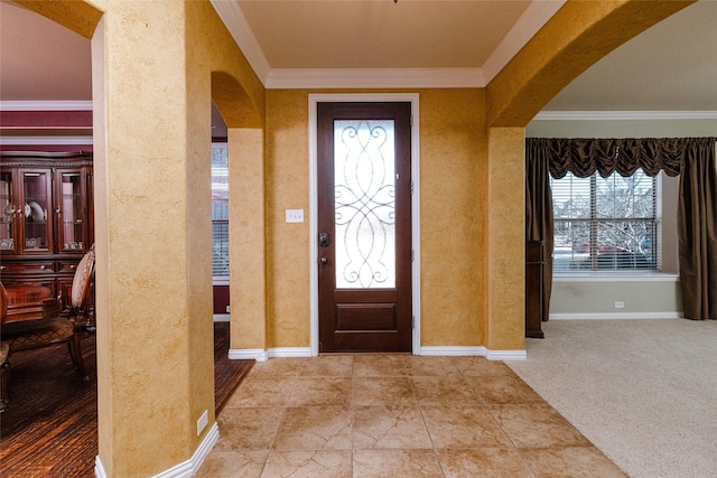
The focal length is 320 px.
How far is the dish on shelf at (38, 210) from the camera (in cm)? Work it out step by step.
Opposite edges: (35, 201), (40, 223)
True size: about 26.6 cm
Size in the image = sqrt((40 - 35)^2 + (223 - 201)^2) = 23 px
Depth = focal length * true size / size in the image = 320 * 26.6 / 23 = 370.1 cm
